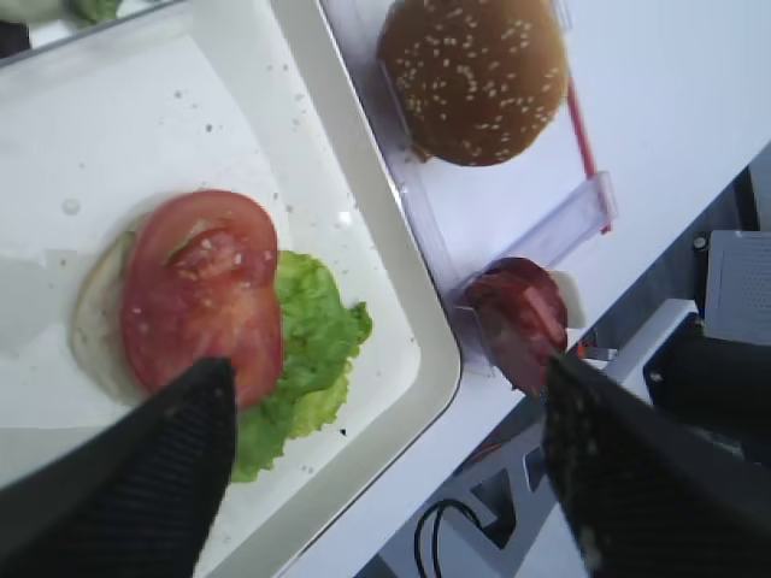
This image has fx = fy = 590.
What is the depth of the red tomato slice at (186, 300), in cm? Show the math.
Physical span ≈ 5.9 cm
Edge pixels: (123, 303), (275, 296)
Span in the image = √((275 − 123)² + (303 − 296)²) = 152 px
Depth = focal length × physical span / span in the image = 590 × 5.9 / 152 = 22.9 cm
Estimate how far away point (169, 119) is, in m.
0.245
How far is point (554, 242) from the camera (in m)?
0.404
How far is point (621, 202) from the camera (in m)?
0.453
